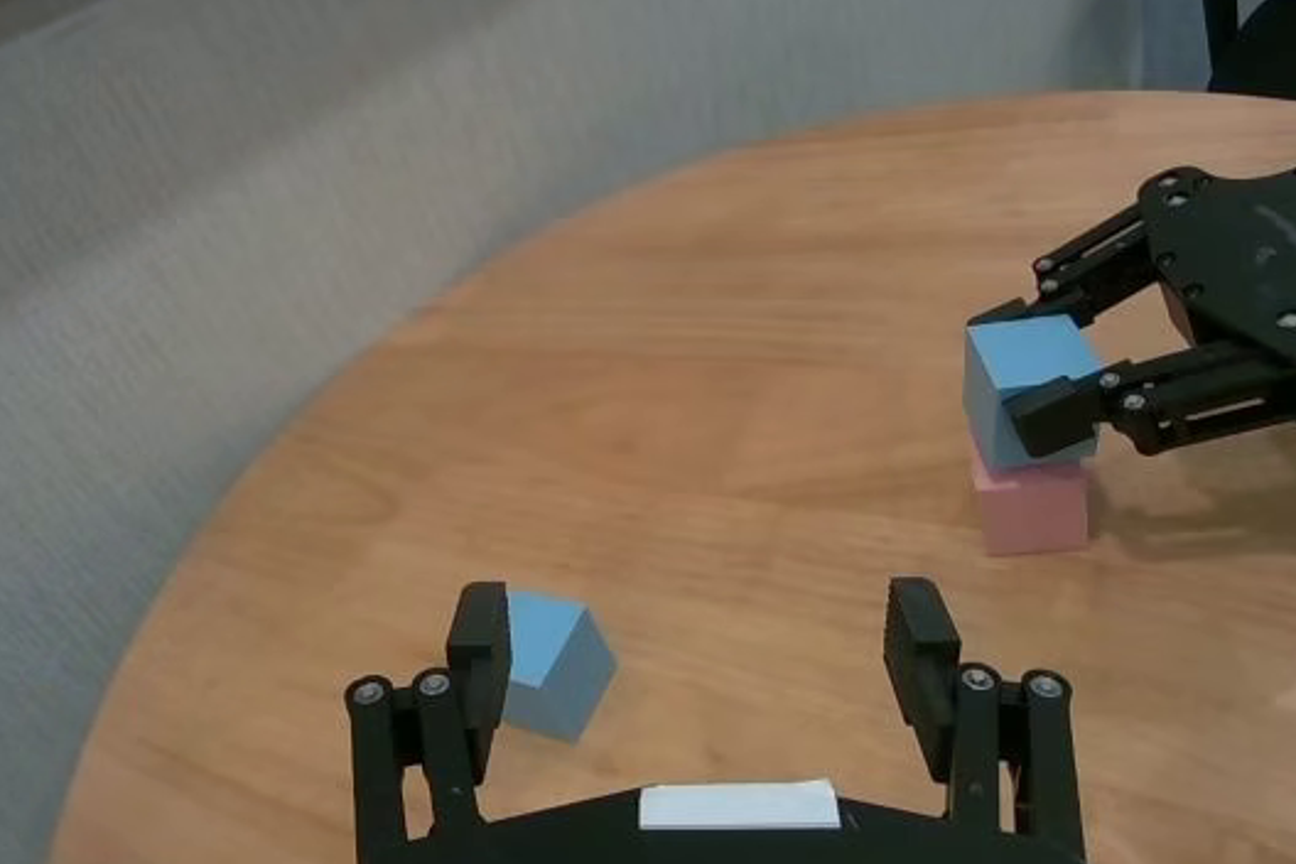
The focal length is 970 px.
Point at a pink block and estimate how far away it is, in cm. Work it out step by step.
Location: (1032, 506)
Endpoints: (978, 500), (1086, 500)
Size in the image = 1086 − 978 = 108 px
Actual size ≈ 3.0 cm
Depth = focal length × actual size / size in the image = 970 × 3.0 / 108 = 26.9 cm
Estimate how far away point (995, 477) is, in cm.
28.1
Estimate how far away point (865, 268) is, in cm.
44.0
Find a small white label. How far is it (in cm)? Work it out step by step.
Location: (737, 803)
Endpoints: (641, 805), (835, 805)
Size in the image = 835 − 641 = 194 px
Actual size ≈ 2.3 cm
Depth = focal length × actual size / size in the image = 970 × 2.3 / 194 = 11.5 cm
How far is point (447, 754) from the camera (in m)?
0.13
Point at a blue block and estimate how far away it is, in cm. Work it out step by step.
Location: (563, 666)
Endpoints: (557, 737), (563, 600)
Size in the image = √((563 − 557)² + (737 − 600)²) = 137 px
Actual size ≈ 4.0 cm
Depth = focal length × actual size / size in the image = 970 × 4.0 / 137 = 28.3 cm
